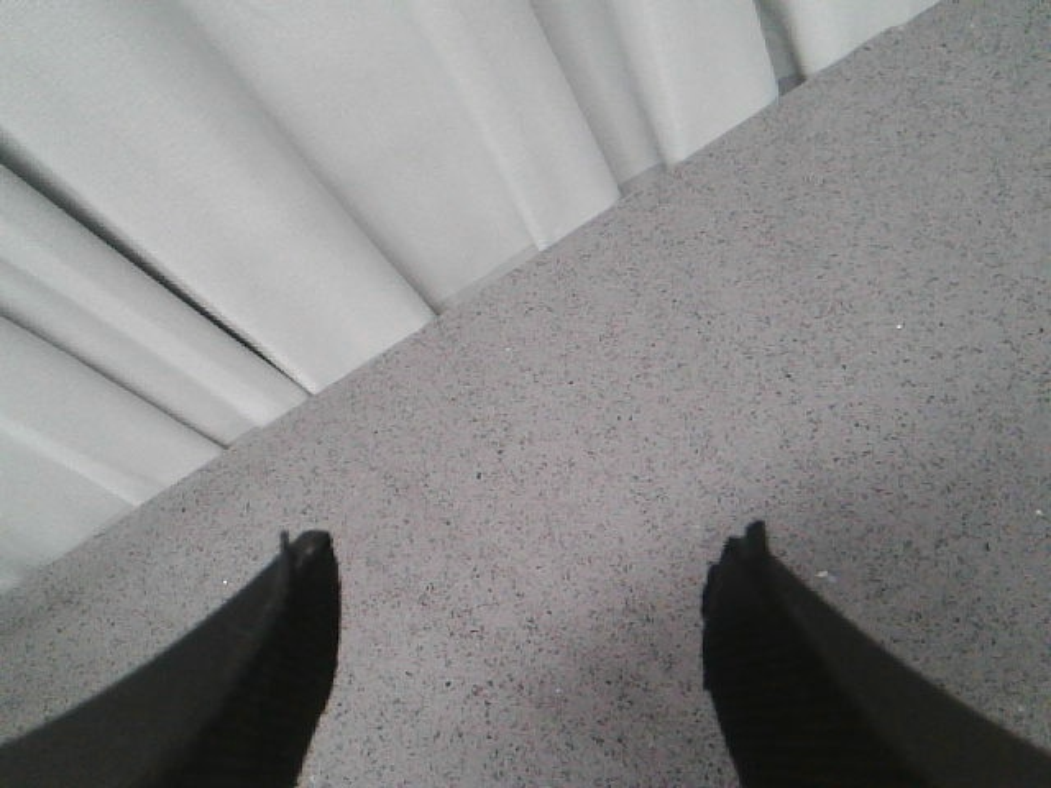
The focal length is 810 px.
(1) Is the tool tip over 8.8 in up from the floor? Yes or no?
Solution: Yes
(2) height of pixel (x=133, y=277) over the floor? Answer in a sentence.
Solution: Its height is 6.1 in.
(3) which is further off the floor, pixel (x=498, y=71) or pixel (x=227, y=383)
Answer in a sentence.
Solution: It's pixel (x=498, y=71).
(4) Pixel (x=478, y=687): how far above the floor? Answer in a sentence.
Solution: It's 0.0 in up.
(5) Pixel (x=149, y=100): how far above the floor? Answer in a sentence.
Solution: Its height is 9.2 in.
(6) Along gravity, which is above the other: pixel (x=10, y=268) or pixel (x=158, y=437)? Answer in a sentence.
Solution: Pixel (x=10, y=268) is higher.
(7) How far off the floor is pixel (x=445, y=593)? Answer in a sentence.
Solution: Its height is 0.0 in.
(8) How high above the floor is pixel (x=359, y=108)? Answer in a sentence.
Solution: It's 6.0 in up.
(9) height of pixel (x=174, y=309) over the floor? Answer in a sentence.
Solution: It's 4.9 in up.
